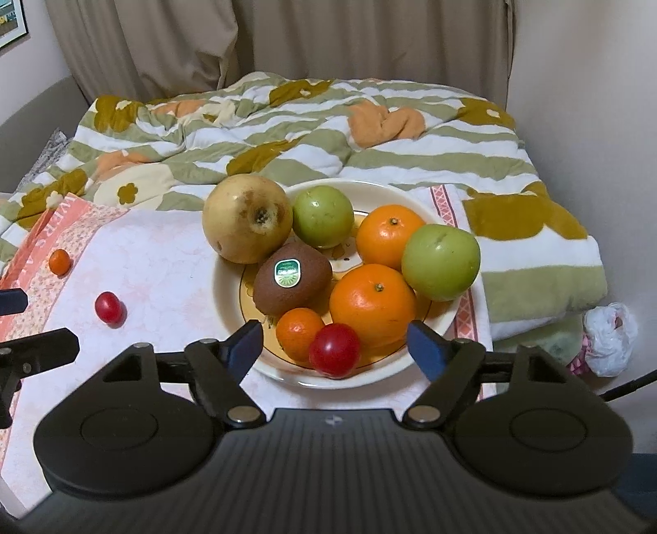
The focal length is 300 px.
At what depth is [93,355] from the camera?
0.727ft

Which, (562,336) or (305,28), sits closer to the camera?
(562,336)

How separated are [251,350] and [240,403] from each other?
5.6cm

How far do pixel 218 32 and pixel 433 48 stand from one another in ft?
2.899

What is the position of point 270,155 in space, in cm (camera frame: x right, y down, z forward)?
(-14.3, -22.5, 68.2)

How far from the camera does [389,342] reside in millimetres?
191

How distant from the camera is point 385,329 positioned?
186 mm

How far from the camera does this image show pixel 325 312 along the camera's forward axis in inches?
9.01

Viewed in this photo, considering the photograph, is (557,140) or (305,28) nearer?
(557,140)

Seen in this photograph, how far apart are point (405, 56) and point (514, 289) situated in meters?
1.134

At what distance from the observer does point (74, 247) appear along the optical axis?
1.078 ft

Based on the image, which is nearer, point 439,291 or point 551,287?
point 439,291

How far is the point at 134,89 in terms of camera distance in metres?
1.151

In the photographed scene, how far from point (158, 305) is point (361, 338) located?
19.6 centimetres

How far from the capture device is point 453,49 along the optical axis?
1.017 meters

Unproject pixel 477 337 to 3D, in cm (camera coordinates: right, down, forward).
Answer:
(10.8, 6.3, 20.4)

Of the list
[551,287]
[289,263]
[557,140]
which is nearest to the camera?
[289,263]

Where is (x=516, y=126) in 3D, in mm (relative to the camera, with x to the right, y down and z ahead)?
(709, -487, 954)

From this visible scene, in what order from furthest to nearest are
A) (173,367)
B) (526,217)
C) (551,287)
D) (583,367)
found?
(583,367), (526,217), (551,287), (173,367)

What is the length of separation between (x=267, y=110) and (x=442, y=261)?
0.957m

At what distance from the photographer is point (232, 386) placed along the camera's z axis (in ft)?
0.228

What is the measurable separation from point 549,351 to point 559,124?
0.663m

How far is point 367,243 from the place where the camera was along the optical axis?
23.3 cm
